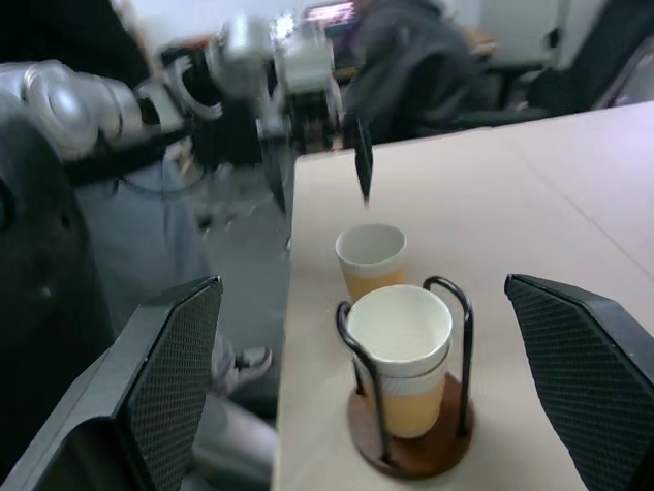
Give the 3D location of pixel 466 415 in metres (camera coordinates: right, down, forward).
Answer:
(0.109, 0.133, 0.319)

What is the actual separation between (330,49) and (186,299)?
34.2 centimetres

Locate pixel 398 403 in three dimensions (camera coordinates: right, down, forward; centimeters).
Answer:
(4.9, 10.8, 27.9)

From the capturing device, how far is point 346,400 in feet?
1.161

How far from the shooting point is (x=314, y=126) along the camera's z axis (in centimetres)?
39.1

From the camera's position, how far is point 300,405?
358 millimetres

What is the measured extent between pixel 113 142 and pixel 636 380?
0.464 metres

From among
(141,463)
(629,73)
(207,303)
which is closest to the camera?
(141,463)

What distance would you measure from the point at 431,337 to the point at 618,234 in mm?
346

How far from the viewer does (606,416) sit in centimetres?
6.9

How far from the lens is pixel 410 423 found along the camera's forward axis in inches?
11.69

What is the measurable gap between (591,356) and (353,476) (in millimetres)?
275

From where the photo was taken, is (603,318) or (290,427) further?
(290,427)

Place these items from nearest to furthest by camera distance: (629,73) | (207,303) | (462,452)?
1. (207,303)
2. (462,452)
3. (629,73)

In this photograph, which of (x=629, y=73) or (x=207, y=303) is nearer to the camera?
(x=207, y=303)

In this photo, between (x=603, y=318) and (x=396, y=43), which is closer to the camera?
(x=603, y=318)

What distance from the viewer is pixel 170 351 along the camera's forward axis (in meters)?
0.072

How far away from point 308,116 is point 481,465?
1.055ft

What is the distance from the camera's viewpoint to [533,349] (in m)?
0.095

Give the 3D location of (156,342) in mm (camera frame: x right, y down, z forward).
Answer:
(-29, 16, 68)

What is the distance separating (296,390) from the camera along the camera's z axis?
1.220ft

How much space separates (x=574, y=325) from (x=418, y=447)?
0.870ft

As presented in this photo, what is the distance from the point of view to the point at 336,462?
0.312 meters
